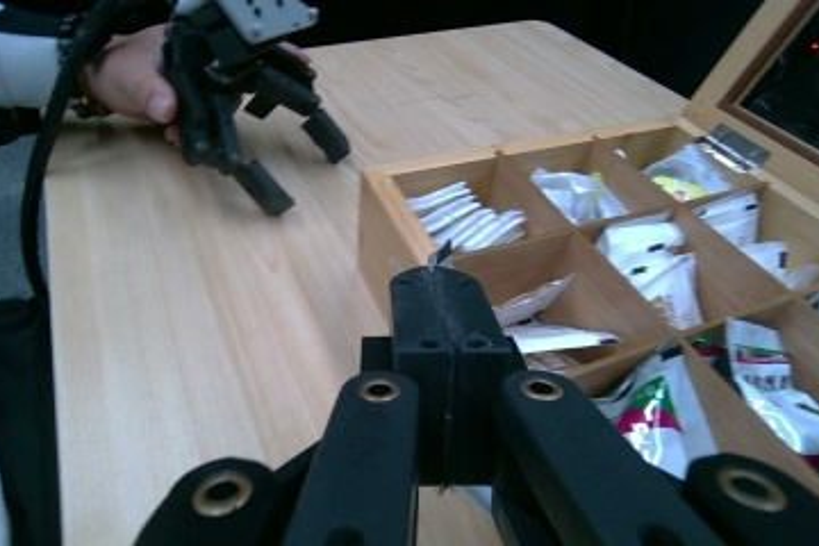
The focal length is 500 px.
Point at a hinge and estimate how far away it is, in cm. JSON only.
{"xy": [738, 153], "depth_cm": 30.2}
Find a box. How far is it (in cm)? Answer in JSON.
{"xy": [811, 192], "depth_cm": 27.2}
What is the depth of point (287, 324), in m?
0.281
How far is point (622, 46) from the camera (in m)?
1.496
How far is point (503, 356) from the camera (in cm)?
8.1
